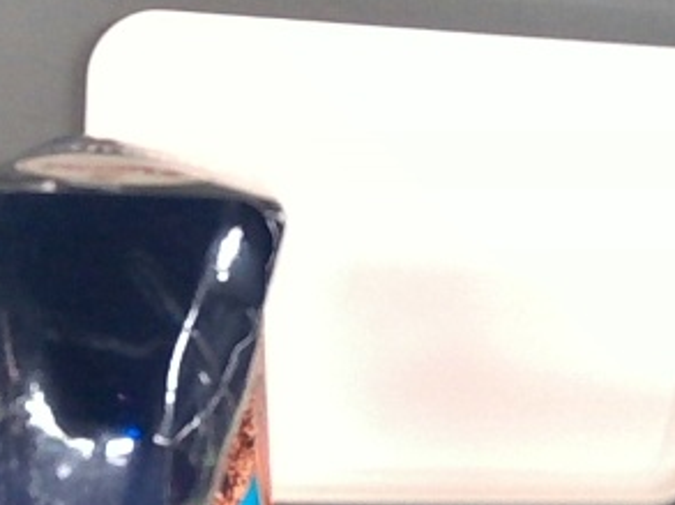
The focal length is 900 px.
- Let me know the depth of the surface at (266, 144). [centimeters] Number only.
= 45.2
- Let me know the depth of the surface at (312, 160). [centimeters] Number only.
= 46.1
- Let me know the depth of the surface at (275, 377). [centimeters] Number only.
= 48.5
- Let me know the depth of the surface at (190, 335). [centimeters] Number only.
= 9.1
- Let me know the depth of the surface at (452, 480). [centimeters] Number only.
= 52.5
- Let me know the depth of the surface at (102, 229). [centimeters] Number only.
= 9.0
